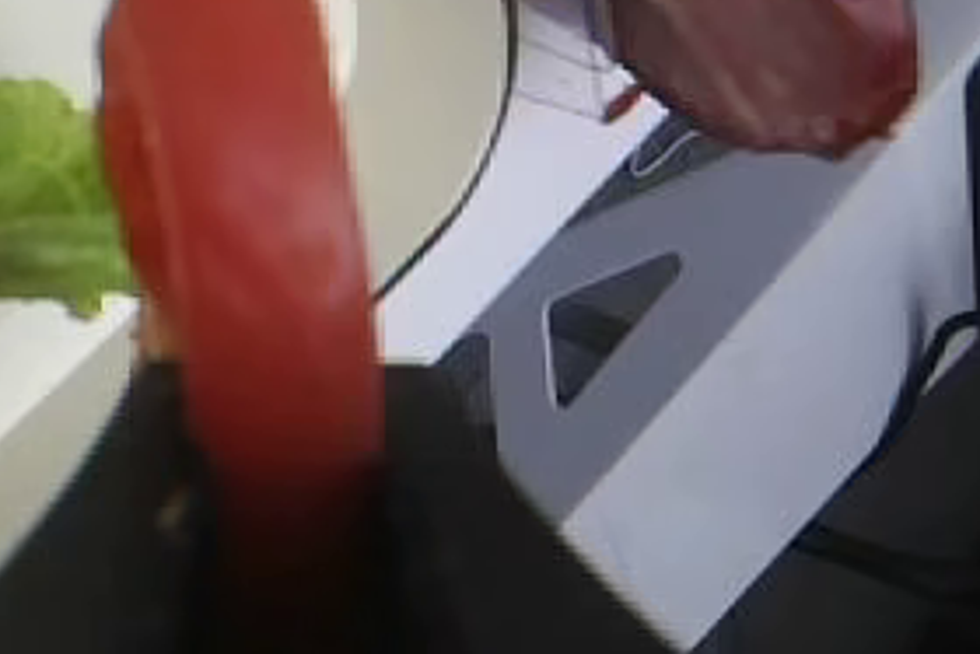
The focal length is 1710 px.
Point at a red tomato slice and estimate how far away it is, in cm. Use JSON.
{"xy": [222, 127], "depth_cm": 10.0}
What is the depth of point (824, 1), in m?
0.22
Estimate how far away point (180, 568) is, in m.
0.09
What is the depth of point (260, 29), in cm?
10.1
